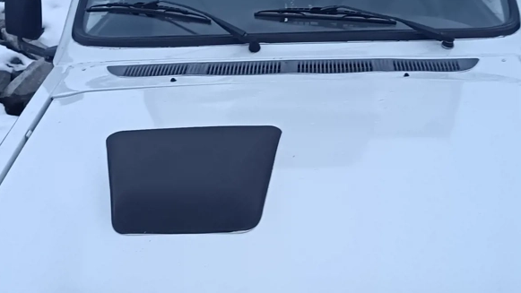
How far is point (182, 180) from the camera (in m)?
1.776
